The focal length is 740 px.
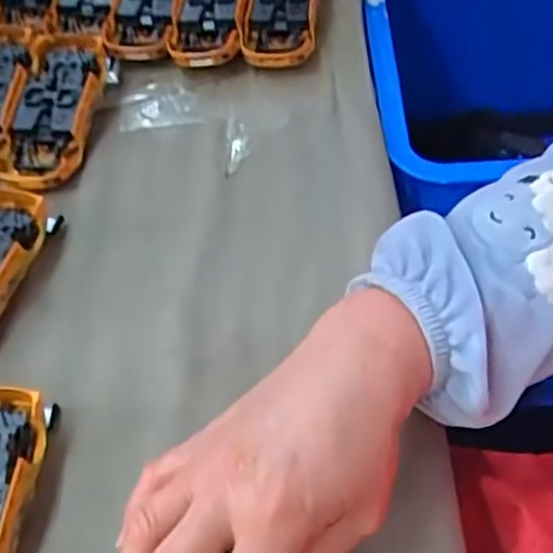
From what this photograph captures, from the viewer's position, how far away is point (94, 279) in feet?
1.530

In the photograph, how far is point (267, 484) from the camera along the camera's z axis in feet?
0.913

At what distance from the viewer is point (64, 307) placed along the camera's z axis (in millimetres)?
448

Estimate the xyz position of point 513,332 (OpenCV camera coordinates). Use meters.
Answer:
(0.106, 0.025, 0.328)

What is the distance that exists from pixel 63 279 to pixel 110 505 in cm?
15.3

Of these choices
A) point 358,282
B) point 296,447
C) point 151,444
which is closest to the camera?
point 296,447

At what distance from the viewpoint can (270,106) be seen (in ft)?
1.777

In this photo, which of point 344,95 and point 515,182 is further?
point 344,95

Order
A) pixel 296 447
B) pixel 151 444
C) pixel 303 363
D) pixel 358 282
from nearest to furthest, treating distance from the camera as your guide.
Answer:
pixel 296 447, pixel 303 363, pixel 358 282, pixel 151 444

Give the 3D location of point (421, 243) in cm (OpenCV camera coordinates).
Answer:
(6.7, -1.5, 33.9)

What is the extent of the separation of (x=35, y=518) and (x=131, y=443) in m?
0.057

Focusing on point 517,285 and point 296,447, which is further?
point 517,285

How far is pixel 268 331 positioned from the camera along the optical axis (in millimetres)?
422

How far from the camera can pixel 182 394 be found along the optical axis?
16.04 inches

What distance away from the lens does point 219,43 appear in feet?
1.826

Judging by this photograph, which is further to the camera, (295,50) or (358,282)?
(295,50)

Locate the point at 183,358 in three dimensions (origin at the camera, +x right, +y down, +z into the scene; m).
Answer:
(-0.051, 0.046, 0.416)

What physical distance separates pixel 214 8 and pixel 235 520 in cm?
42.7

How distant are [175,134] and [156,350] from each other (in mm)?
186

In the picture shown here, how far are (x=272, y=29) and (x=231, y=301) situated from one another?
9.83 inches

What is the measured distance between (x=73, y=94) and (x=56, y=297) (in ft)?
0.542

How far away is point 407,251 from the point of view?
0.338 m

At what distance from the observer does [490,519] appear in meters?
0.416
